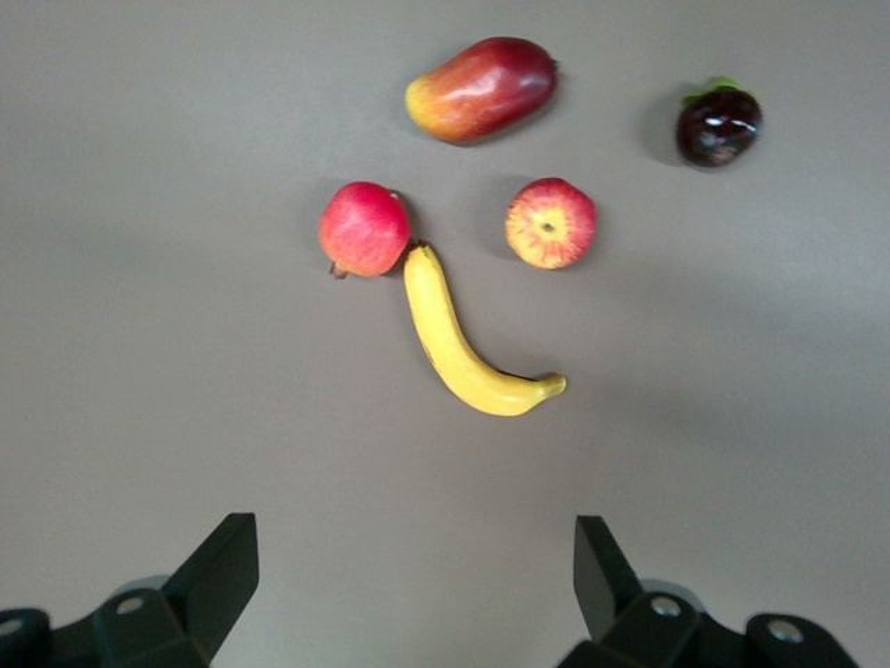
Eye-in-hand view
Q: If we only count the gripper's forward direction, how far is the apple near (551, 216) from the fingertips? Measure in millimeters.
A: 271 millimeters in the pointing direction.
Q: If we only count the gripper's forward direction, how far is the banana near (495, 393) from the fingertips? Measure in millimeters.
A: 331 millimeters in the pointing direction.
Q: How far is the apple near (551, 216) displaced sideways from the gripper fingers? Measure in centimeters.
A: About 9.0 centimeters to the right, I think.
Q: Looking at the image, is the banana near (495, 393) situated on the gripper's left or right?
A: Hmm, right.
